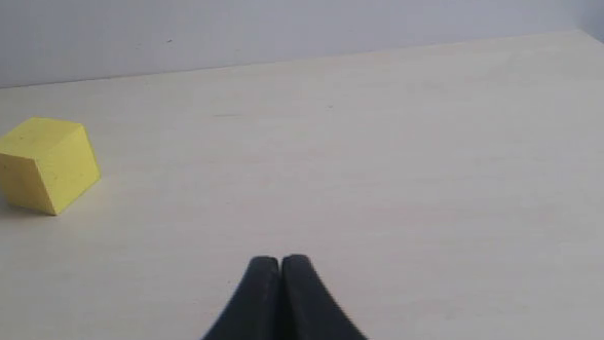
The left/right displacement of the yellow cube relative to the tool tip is 7.4 inches left.
